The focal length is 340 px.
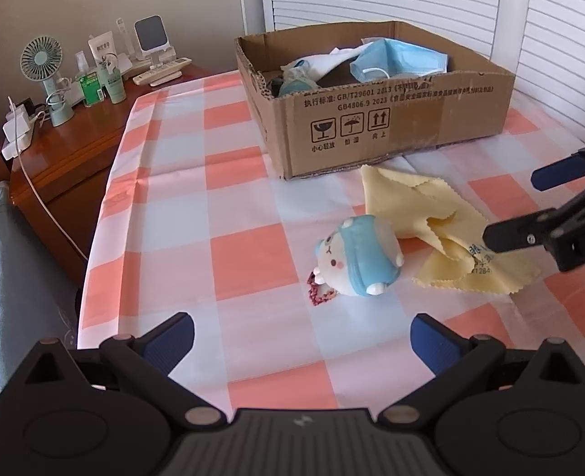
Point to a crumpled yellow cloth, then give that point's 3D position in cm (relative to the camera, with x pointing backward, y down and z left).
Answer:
(438, 222), at (-21.8, -1.1, -10.0)

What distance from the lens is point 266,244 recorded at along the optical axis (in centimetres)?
24.1

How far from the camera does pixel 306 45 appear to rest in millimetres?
423

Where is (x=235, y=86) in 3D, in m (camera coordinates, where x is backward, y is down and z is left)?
(-0.442, -0.215, 0.082)

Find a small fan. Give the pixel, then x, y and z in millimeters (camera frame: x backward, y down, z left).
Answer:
[46,67], at (-511, -361, 532)

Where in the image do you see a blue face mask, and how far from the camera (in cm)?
(397, 61), 36.5 cm

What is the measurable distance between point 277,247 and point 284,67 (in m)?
0.31

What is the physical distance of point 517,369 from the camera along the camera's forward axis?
76 mm

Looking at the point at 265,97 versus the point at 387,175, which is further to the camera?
the point at 387,175

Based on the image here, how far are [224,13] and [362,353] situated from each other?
1.06 meters

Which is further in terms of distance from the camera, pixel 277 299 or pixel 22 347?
pixel 22 347

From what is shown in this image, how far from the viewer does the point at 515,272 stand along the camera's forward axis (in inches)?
7.31

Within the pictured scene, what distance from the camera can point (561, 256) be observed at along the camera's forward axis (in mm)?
116

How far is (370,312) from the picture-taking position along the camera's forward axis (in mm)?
196

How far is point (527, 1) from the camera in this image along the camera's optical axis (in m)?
0.33

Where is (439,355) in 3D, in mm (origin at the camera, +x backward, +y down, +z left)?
(-105, 41, -51)

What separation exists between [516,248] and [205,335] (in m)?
0.19

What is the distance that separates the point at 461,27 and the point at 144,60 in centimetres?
71.9

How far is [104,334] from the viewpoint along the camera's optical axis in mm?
196

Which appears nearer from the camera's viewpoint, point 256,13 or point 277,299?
point 277,299

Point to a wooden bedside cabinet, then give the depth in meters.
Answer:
(66, 158), 0.481 meters

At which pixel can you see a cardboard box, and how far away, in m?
(397, 122), 0.265 m
